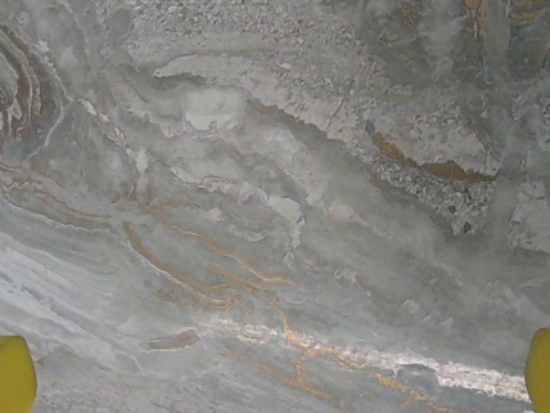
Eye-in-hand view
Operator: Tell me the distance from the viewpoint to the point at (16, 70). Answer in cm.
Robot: 20.7 cm
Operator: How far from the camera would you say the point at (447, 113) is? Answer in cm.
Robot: 14.4 cm
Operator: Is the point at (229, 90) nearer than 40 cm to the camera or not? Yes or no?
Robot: yes
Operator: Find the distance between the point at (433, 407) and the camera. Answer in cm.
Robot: 16.4 cm
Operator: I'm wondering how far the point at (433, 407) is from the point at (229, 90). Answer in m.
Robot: 0.123 m
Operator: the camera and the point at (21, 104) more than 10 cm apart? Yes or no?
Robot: yes
